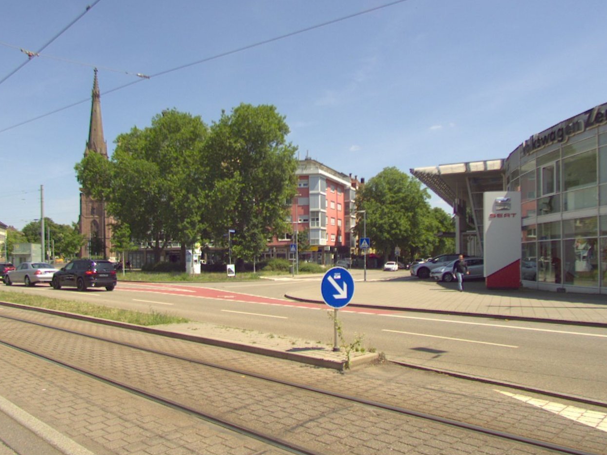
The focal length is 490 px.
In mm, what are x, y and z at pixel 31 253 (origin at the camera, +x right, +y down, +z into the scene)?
(-41248, 3784, 69394)

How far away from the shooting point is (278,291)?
28.1 metres

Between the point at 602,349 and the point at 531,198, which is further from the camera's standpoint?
the point at 531,198

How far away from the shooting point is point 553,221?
2362 centimetres

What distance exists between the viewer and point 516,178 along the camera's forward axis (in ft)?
92.2

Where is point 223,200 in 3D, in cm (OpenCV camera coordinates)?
(-824, -269, 4905)

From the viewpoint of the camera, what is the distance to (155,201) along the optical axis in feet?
211

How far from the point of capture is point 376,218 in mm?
79396

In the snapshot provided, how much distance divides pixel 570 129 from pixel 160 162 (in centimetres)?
5153

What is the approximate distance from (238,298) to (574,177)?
17.6m

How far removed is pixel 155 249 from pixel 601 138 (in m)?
57.6

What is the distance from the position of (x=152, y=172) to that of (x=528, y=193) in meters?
39.7

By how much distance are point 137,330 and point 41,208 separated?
5236 cm

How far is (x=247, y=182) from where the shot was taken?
2176 inches

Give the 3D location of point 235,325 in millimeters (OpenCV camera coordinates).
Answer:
(-1649, 2286, 11476)

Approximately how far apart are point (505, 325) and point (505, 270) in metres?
12.9

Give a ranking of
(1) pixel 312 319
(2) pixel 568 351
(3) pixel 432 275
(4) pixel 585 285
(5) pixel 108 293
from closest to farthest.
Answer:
(2) pixel 568 351
(1) pixel 312 319
(4) pixel 585 285
(5) pixel 108 293
(3) pixel 432 275

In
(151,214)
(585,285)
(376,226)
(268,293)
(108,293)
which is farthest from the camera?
(376,226)

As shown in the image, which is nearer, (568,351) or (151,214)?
(568,351)

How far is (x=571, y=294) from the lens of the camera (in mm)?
21146

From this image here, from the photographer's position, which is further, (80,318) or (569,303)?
(569,303)

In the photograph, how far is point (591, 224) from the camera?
899 inches

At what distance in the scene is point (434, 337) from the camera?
9.94m
